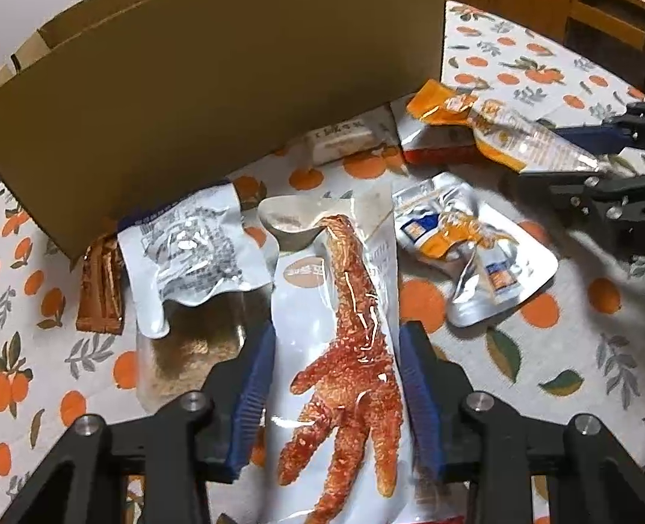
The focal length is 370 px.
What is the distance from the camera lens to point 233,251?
149 millimetres

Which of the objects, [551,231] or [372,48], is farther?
[372,48]

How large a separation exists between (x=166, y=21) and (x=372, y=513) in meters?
0.21

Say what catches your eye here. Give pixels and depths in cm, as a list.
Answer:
- white chicken-foot snack pack (343, 408): 11.1 cm
- open cardboard box (223, 77): 17.4 cm
- orange-print tablecloth (554, 378): 12.7 cm
- grey printed pouch (187, 251): 14.9 cm

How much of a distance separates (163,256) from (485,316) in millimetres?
140

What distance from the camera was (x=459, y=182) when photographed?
182mm

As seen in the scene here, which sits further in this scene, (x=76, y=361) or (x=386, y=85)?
(x=386, y=85)

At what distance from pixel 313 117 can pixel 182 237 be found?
0.405ft

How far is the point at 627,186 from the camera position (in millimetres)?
114

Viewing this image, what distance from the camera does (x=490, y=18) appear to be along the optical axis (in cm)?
33.7

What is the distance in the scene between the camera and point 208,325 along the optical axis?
14.3 centimetres

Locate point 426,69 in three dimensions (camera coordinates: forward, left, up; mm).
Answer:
(240, -77, 142)

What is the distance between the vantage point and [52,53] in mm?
114

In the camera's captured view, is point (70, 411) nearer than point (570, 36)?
Yes

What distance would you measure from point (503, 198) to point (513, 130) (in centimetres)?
4.0

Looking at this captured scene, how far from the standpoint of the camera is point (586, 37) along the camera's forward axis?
0.92 m

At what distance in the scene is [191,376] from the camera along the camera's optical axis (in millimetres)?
133

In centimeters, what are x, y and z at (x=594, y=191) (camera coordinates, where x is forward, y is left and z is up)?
(12.7, -11.7, 2.9)
